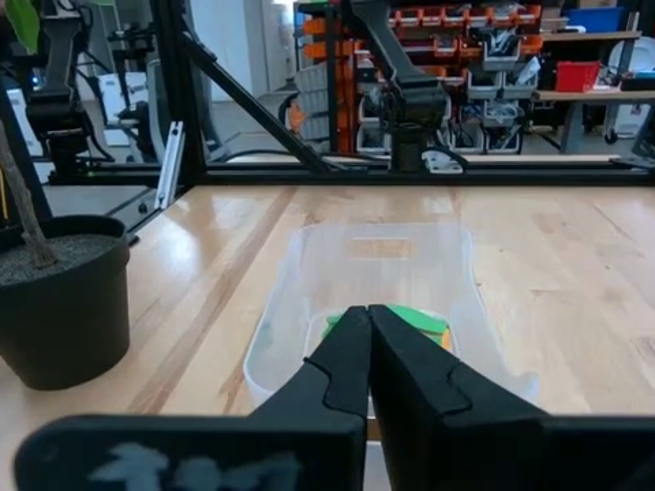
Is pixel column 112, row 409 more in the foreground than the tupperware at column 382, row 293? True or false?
True

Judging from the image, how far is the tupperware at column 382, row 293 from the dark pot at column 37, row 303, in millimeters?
Roughly 272 mm

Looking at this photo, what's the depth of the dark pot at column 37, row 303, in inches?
Roughly 10.8 in

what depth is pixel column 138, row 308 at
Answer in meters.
Roughly 0.409 m

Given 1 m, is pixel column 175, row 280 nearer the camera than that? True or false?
True

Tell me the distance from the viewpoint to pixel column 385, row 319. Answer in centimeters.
Roughly 9.4 cm

